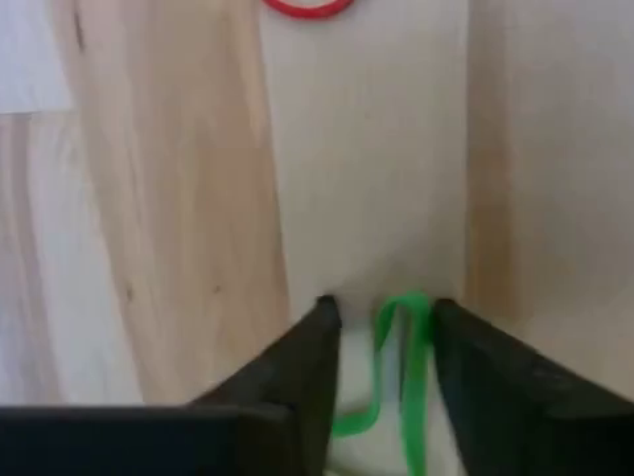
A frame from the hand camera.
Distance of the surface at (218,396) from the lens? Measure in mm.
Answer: 61
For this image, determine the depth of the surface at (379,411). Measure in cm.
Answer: 11.2
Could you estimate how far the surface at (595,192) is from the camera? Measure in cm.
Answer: 9.0
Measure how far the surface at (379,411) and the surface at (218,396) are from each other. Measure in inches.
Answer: 2.5
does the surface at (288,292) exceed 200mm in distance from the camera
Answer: no
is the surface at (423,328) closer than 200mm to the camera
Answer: yes
